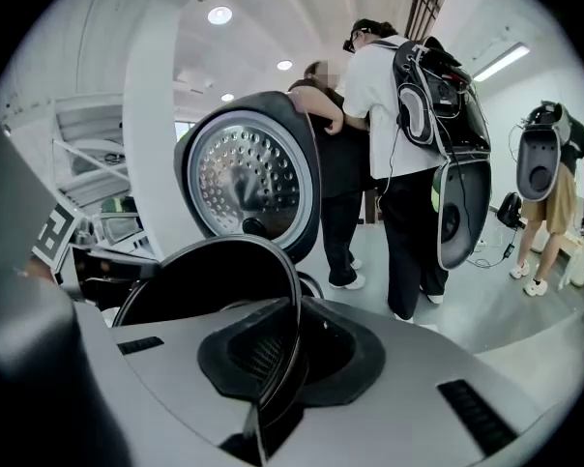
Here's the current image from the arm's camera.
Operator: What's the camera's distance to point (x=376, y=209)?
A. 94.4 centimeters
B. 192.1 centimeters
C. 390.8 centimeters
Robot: B
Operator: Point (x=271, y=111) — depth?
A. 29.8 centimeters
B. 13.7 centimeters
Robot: B
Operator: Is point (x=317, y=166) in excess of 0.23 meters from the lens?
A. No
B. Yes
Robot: A
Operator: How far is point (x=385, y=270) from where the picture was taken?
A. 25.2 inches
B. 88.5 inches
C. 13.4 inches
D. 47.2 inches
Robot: D
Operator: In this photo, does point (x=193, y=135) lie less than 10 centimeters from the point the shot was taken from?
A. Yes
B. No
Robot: B
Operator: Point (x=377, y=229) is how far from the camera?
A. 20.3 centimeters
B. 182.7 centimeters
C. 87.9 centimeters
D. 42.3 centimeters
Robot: B
